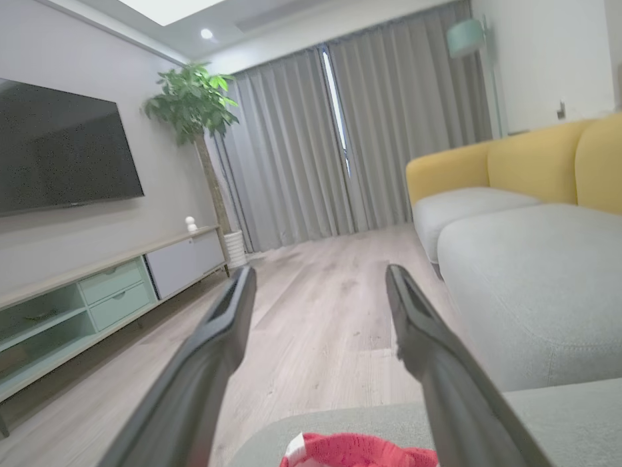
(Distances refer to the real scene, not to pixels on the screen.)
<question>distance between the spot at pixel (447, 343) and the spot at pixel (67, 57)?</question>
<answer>roughly 298.9 centimetres</answer>
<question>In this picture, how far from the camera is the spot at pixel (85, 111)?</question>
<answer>roughly 217.8 centimetres</answer>
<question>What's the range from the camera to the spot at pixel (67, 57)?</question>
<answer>roughly 222.5 centimetres</answer>
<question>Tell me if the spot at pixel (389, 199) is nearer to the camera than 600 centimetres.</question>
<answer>yes</answer>
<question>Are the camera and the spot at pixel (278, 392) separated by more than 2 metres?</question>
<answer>no</answer>
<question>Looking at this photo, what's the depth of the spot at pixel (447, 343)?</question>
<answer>roughly 7.0 centimetres</answer>
